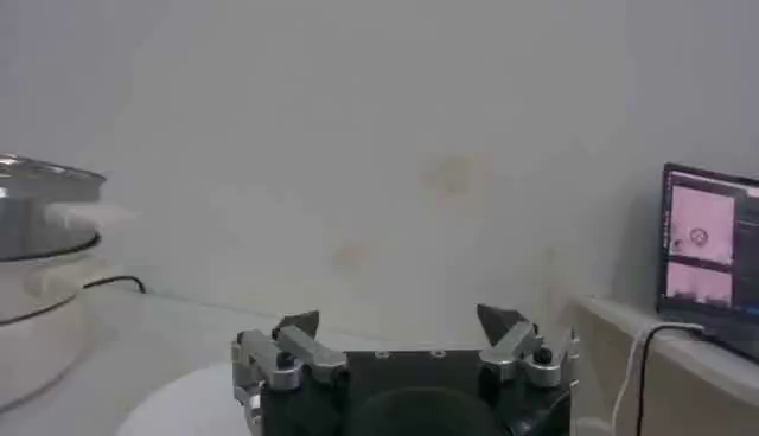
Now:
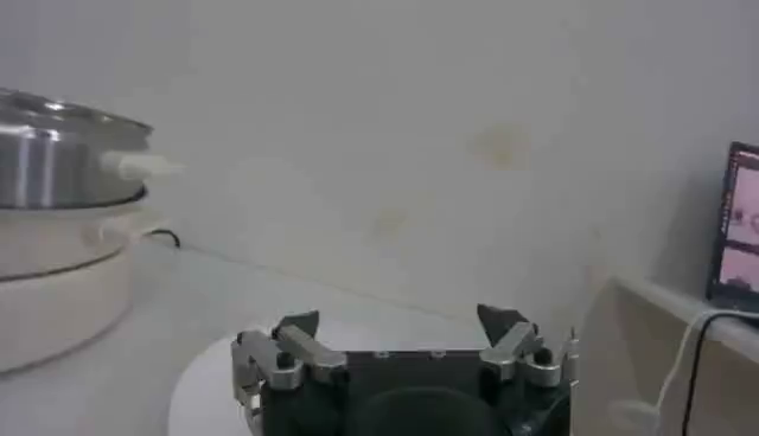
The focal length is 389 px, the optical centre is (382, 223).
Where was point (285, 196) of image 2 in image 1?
[248, 234]
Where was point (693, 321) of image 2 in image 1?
[638, 335]
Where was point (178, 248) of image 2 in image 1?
[142, 292]
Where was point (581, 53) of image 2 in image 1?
[521, 88]
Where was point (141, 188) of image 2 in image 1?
[94, 236]
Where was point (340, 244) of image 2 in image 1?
[305, 279]
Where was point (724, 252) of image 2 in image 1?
[668, 267]
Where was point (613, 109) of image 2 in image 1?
[555, 137]
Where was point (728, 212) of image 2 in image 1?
[668, 228]
